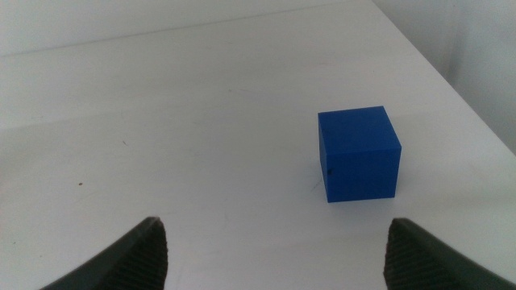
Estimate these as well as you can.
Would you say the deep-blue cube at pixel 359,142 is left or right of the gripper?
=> Right, that's it.
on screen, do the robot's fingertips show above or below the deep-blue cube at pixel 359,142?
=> The robot's fingertips appear below the deep-blue cube at pixel 359,142 in the picture.
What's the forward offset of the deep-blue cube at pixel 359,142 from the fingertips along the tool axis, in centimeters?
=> About 14.0 cm.
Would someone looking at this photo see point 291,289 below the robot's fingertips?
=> Yes.
